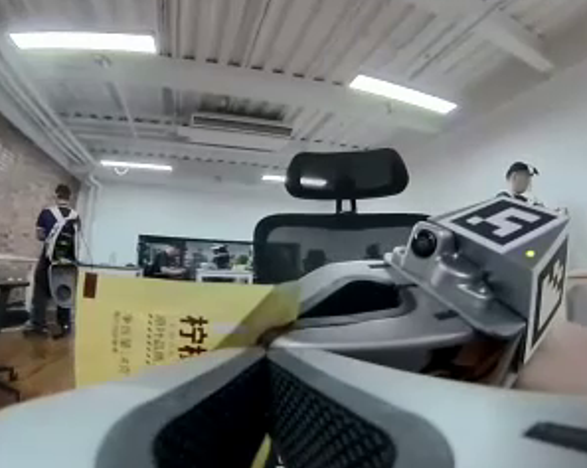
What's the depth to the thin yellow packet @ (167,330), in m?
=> 0.11 metres from the camera.
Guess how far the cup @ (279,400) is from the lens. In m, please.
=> I'd need a view that shows the cup, and this one doesn't.
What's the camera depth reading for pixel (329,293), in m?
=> It's roughly 0.17 metres from the lens.
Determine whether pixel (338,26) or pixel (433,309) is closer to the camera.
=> The closer one is pixel (433,309).
